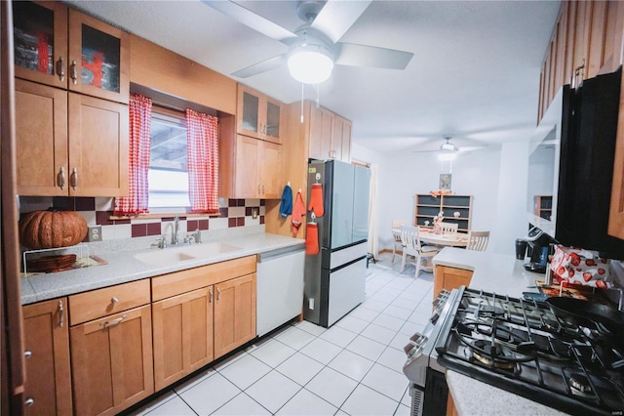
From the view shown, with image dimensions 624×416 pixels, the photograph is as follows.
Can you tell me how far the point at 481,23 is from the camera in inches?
55.2

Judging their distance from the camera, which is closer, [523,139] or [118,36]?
[118,36]

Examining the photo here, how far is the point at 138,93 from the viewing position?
188cm

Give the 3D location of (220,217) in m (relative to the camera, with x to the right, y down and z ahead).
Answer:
(-0.92, 0.09, 2.52)

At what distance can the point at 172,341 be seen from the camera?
63.4 inches

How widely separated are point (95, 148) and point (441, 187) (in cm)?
559

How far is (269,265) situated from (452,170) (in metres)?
4.67

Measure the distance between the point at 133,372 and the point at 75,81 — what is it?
1.67 m

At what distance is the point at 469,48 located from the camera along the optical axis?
1635mm

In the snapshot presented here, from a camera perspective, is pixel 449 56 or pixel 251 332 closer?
pixel 449 56

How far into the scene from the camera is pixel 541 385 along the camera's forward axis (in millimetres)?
650

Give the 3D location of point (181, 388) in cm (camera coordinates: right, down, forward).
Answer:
(-89, 123, 171)

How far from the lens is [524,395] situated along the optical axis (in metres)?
0.65

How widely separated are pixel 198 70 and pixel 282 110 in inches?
36.9

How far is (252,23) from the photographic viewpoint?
1169 millimetres

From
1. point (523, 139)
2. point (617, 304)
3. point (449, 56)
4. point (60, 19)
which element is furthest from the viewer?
point (523, 139)

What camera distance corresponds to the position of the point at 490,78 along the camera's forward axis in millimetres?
2049

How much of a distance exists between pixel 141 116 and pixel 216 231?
115 centimetres

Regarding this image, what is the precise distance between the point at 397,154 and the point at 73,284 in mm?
5770

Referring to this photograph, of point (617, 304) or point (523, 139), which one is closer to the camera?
point (617, 304)

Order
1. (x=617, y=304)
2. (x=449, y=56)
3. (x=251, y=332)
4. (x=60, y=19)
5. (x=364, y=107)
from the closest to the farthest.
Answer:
(x=617, y=304), (x=60, y=19), (x=449, y=56), (x=251, y=332), (x=364, y=107)

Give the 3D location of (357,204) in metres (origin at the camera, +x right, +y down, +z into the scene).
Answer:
(0.53, -0.04, 2.91)

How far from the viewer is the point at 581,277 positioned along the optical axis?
1.31m
